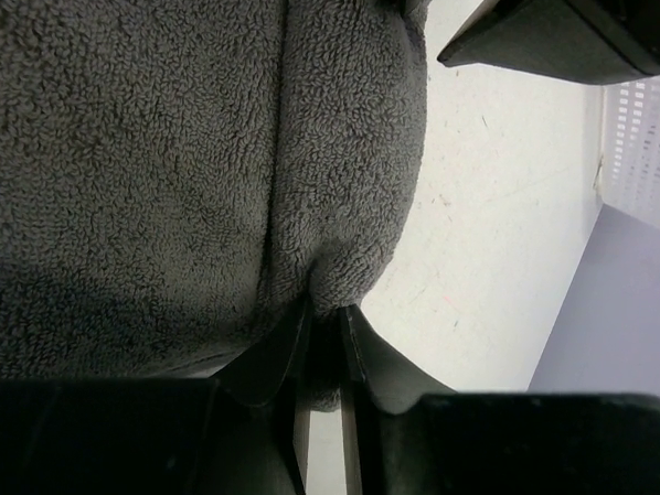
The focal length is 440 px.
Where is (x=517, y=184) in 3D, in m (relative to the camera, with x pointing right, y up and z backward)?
(0.143, 0.048, -0.332)

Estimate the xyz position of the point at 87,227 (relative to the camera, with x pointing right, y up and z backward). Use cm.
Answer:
(-6.2, 0.5, -11.1)

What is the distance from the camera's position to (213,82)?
12.7 cm

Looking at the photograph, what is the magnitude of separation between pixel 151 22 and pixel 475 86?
0.613 feet

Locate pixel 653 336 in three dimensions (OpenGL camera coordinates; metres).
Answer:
(0.411, -0.113, -0.543)

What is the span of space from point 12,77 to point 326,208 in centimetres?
8.4

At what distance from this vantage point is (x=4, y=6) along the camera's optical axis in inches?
3.51

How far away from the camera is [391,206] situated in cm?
13.9

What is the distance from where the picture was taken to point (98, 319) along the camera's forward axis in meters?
0.12

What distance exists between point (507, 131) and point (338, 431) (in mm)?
221

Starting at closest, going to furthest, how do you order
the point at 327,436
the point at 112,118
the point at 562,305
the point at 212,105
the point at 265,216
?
the point at 112,118
the point at 212,105
the point at 265,216
the point at 327,436
the point at 562,305

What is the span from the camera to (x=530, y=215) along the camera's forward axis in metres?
0.37

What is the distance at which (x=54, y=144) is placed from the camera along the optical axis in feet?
0.33

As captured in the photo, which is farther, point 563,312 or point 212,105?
point 563,312

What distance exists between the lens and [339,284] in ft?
0.45

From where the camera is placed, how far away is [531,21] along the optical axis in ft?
0.22

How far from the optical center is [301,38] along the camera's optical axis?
131 mm

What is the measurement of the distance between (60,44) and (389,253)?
0.10 m

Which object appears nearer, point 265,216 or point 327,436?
point 265,216

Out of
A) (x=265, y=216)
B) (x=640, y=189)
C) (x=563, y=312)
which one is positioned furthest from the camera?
(x=563, y=312)

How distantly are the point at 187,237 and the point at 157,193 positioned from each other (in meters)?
0.02

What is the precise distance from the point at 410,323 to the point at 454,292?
5.3cm

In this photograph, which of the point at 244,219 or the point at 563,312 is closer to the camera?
the point at 244,219
